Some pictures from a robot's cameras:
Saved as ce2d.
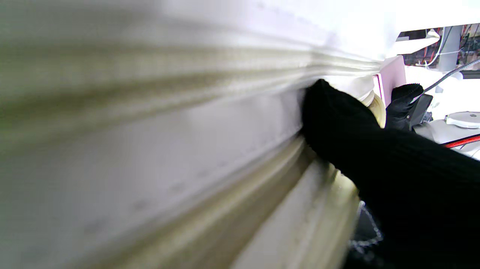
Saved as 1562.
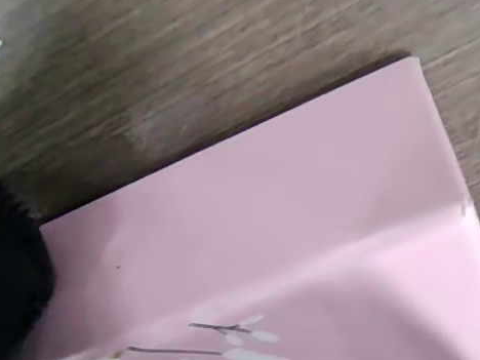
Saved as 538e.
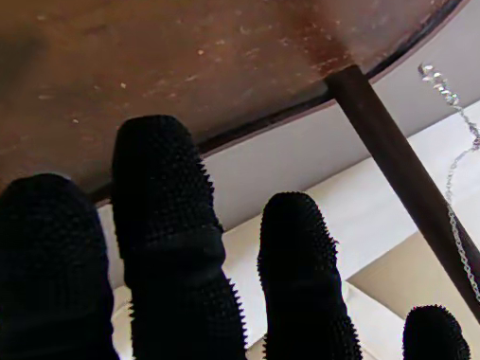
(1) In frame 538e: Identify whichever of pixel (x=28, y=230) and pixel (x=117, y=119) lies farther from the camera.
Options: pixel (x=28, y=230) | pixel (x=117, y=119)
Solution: pixel (x=117, y=119)
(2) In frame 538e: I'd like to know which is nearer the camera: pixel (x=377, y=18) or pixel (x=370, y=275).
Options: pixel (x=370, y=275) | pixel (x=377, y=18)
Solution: pixel (x=377, y=18)
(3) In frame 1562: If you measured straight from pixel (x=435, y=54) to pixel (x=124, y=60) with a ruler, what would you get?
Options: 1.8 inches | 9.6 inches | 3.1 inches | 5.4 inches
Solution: 1.8 inches
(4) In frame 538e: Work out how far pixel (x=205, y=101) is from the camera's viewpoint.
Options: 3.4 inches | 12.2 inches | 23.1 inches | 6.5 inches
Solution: 6.5 inches
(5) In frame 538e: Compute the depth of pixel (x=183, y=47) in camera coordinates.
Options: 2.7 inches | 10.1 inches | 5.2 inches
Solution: 5.2 inches
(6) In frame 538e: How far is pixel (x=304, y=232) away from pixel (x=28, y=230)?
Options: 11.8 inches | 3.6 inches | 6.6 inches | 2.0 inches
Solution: 2.0 inches
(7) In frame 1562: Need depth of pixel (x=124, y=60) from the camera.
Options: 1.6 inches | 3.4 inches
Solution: 3.4 inches
